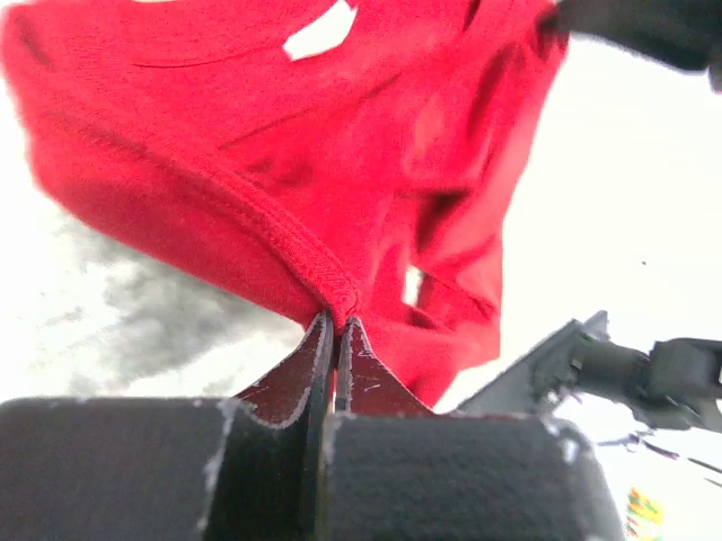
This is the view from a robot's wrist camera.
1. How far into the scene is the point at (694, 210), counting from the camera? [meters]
around 0.620 m
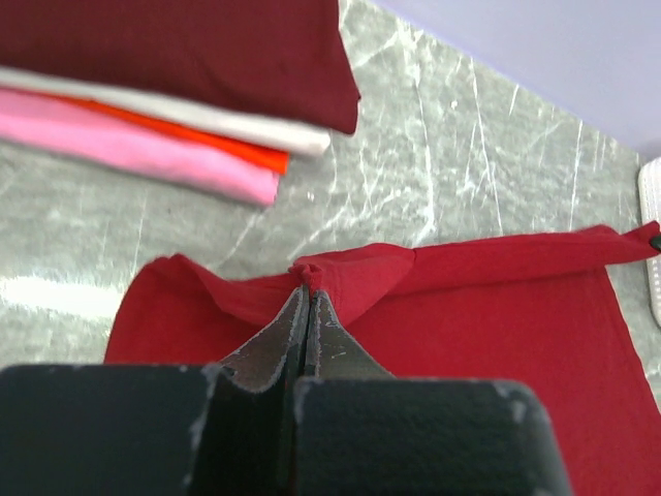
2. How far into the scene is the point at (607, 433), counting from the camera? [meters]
around 0.498 m
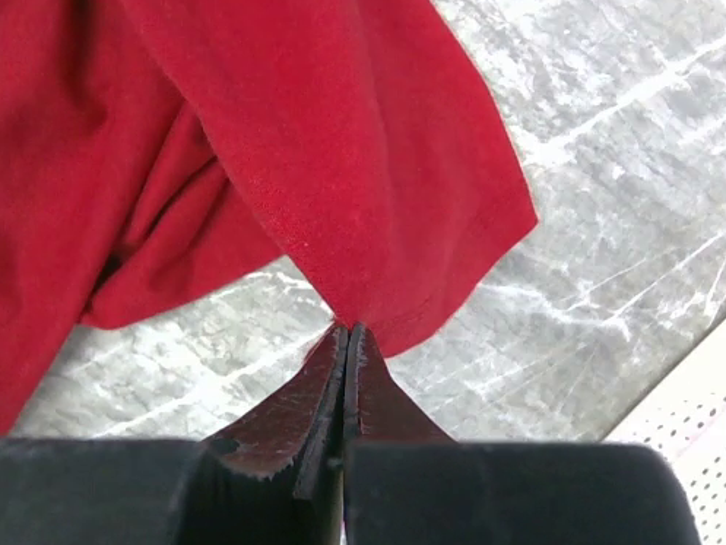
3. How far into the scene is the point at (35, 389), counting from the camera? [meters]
around 0.313 m
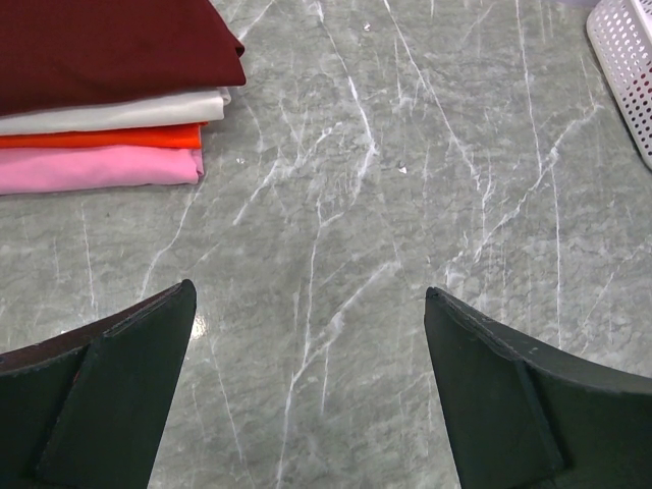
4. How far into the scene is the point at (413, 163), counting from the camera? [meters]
around 0.448 m
